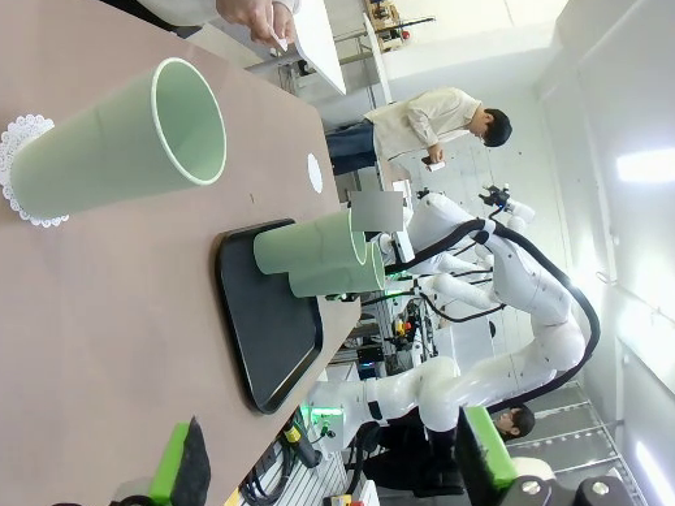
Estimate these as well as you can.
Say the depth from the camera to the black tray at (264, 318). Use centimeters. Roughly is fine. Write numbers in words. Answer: Seventy centimetres
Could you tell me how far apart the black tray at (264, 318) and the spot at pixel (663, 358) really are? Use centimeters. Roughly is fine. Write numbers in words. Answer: Three hundred forty-six centimetres
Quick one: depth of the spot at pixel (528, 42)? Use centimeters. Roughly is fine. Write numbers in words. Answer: Three hundred sixty-seven centimetres
